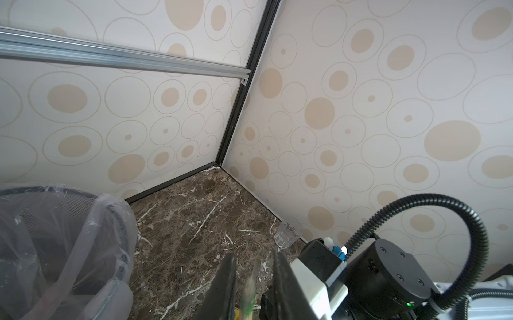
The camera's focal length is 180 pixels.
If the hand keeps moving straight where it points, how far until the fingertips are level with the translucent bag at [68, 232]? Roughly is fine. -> In the gripper's forward direction, the gap from the tips to the translucent bag at [68, 232] measures 15 centimetres.
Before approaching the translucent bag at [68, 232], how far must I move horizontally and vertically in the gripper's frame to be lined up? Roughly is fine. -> The in-plane displacement from the gripper axis to the translucent bag at [68, 232] amounts to 31 centimetres left and 15 centimetres down.
